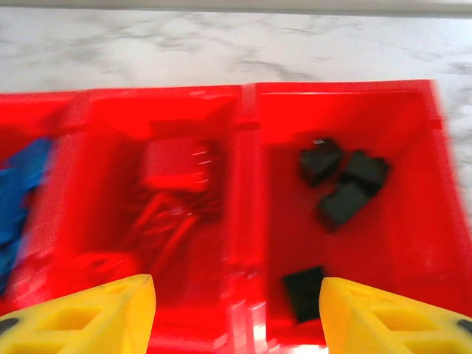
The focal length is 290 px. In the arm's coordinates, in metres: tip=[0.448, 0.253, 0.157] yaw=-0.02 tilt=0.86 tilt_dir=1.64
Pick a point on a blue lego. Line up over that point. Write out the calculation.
Blue lego: at (22, 176)
Where the gripper would land: (250, 299)
Error right in the picture ≈ -0.182 m
Error up in the picture ≈ 0.089 m
Picture right, in the arm's axes = (cos(yaw), sin(yaw)) = (cos(-0.02), sin(-0.02)) = (1.000, -0.020)
Picture up, in the arm's axes = (-sin(yaw), cos(yaw)) = (0.020, 1.000)
Move = error right * picture right + error up * picture up = -0.182 * (1.000, -0.020) + 0.089 * (0.020, 1.000) = (-0.180, 0.093) m
New position = tip + move = (0.448, 0.253) + (-0.180, 0.093) = (0.268, 0.346) m
Distance to move = sqrt((-0.180)^2 + 0.093^2) = 0.203 m
Lined up before the move (within 0.02 m)? 0.203 >= 0.02, so no
